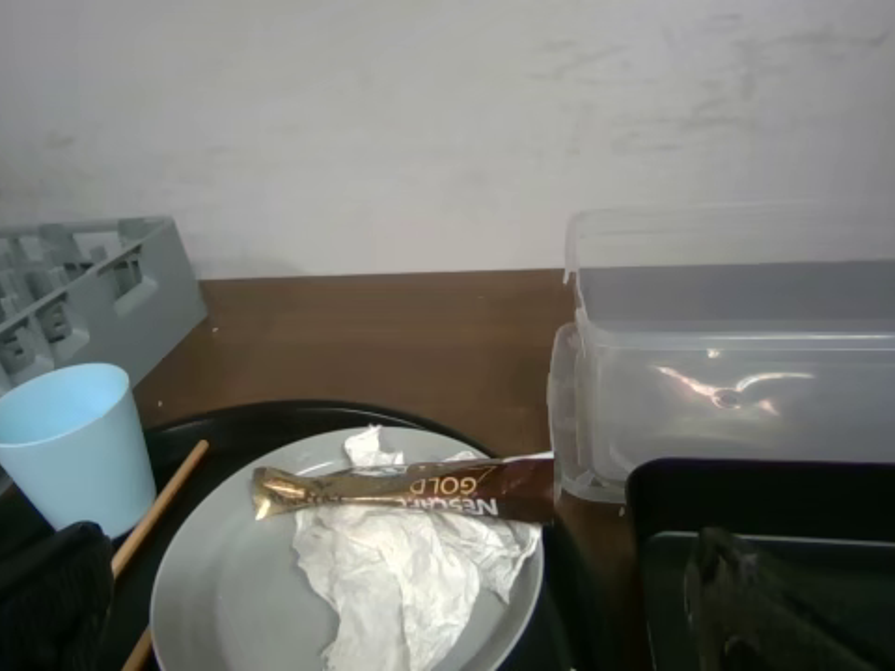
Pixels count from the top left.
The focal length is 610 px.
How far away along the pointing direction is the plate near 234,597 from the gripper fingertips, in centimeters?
14.7

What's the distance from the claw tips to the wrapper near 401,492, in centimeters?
19.9

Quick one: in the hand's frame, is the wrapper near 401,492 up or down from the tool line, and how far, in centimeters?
11.8 down

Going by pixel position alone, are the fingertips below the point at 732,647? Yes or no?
No.

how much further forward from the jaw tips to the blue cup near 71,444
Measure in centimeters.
17.8

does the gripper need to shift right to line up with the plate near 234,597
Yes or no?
No.

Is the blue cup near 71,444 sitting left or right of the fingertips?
left

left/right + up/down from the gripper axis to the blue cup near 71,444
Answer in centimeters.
16.3 to the left, 10.4 down

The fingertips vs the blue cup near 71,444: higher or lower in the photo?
Lower.

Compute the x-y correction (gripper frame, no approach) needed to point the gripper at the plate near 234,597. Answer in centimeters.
8.2 to the left, 17.3 down

